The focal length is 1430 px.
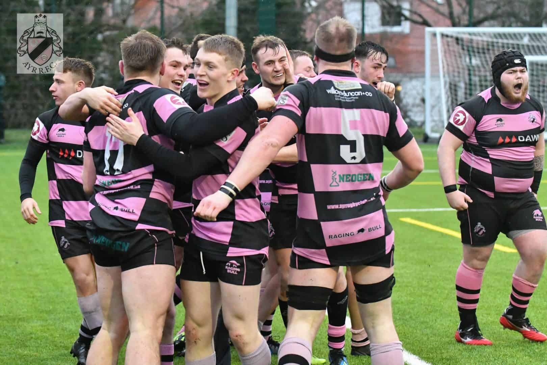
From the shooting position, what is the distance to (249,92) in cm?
912

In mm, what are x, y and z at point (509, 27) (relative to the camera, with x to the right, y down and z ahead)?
(8092, -5292, 49139)

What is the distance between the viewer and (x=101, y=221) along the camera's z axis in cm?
726

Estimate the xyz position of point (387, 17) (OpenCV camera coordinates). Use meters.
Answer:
(4.84, -7.00, 60.98)

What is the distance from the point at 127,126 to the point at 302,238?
1052mm

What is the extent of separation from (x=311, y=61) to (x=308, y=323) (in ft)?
15.8

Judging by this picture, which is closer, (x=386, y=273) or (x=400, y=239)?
(x=386, y=273)

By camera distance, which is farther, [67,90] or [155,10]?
[155,10]

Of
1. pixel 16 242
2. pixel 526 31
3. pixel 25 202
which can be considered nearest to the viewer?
pixel 25 202

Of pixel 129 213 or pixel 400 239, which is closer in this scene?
pixel 129 213

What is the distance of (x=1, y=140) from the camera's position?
44281mm

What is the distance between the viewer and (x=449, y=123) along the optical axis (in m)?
10.9

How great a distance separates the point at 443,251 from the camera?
17728mm

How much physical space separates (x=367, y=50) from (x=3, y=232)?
11.2 meters

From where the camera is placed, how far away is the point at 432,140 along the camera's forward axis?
157 ft

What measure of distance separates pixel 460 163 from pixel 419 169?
12.4 ft

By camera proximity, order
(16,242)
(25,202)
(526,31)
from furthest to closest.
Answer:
1. (526,31)
2. (16,242)
3. (25,202)

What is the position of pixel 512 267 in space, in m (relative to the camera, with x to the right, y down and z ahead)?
(2.66, 0.95, 15.99)

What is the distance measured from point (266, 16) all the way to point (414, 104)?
61.2 feet

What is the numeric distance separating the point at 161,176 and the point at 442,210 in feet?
56.6

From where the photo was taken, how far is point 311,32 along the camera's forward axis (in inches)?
1878

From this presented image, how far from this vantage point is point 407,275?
50.1 feet

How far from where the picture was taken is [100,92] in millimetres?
7430
